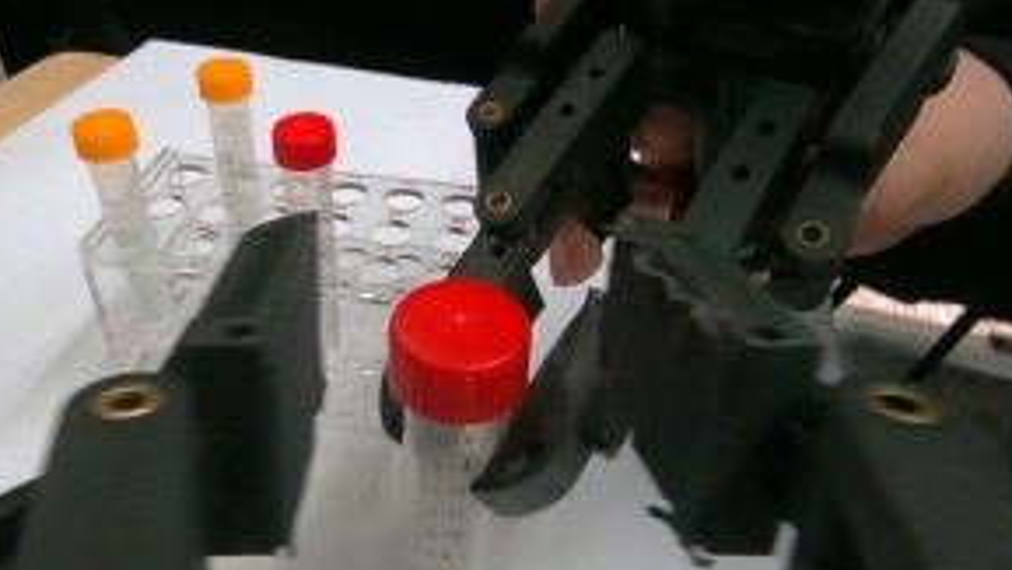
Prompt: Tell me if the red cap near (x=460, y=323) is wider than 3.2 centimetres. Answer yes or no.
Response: No.

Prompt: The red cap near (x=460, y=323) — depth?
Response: ~11.3 centimetres.

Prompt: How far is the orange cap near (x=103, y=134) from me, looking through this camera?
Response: ~26.0 centimetres.

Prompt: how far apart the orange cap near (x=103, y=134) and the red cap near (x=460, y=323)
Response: ~19.1 centimetres.

